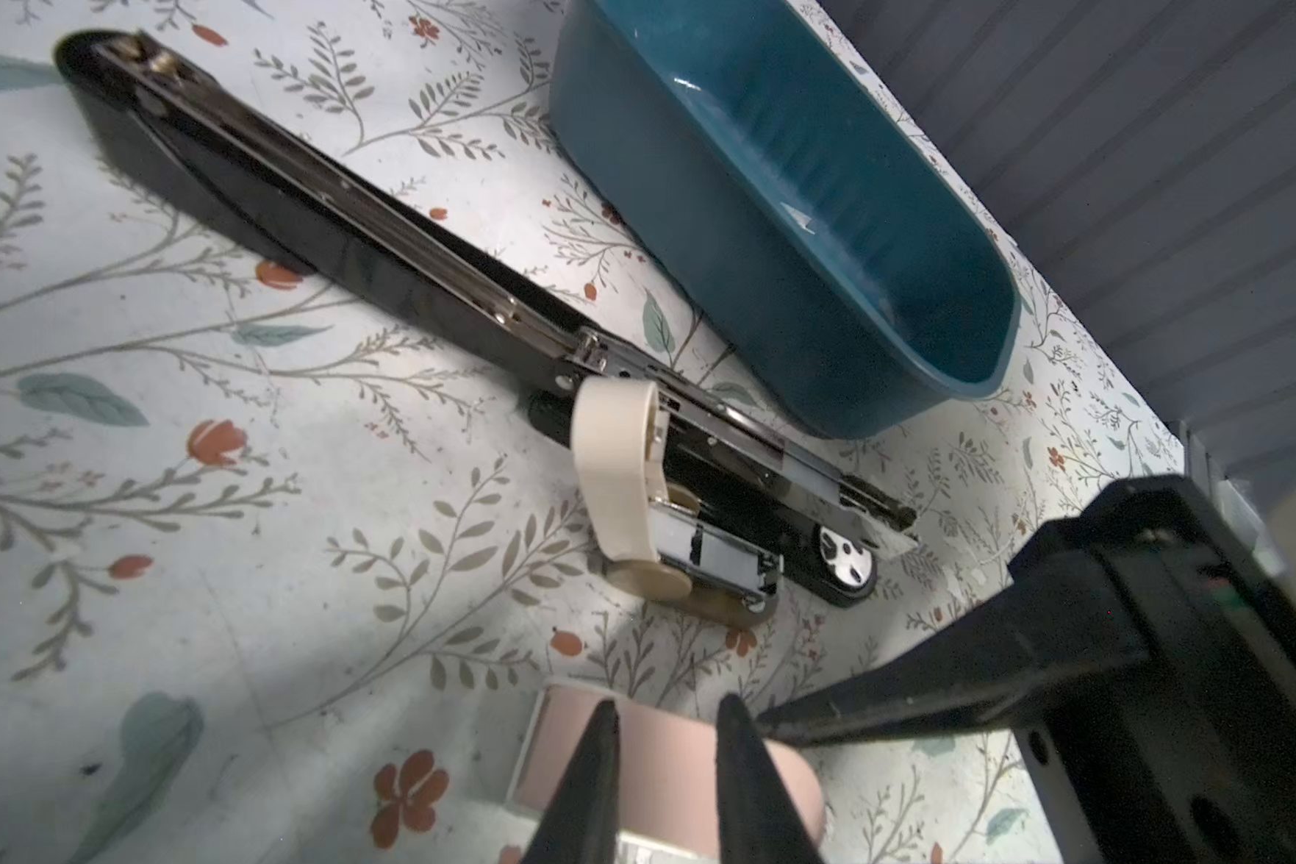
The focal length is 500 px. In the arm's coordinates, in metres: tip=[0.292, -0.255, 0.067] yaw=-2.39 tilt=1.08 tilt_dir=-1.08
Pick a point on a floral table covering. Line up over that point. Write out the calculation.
Floral table covering: at (281, 595)
Spot straight below the gripper: (629, 733)
Offset right in the image ~ -0.077 m
Offset up in the image ~ 0.028 m
Image right, in the arm's axes = (cos(yaw), sin(yaw)) = (cos(-2.39), sin(-2.39)) = (-0.731, -0.683)
Image up, in the arm's axes = (-sin(yaw), cos(yaw)) = (0.683, -0.731)
Move = offset right * image right + offset up * image up = -0.077 * (-0.731, -0.683) + 0.028 * (0.683, -0.731) = (0.075, 0.032) m
New position = tip + move = (0.292, -0.255) + (0.075, 0.032) = (0.367, -0.223) m
Distance to move = sqrt(0.075**2 + 0.032**2) = 0.082 m
Lined up to begin with (within 0.02 m)? 0.082 >= 0.02, so no
